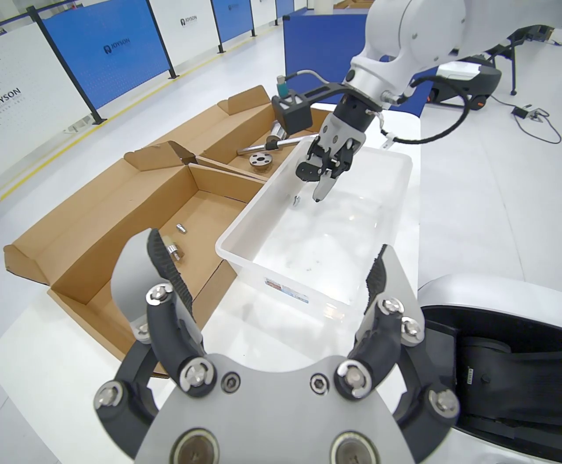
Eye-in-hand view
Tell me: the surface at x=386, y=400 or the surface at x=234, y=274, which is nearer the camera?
the surface at x=386, y=400
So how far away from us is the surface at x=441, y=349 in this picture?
around 58.8cm
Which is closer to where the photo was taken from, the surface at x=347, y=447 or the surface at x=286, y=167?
the surface at x=347, y=447
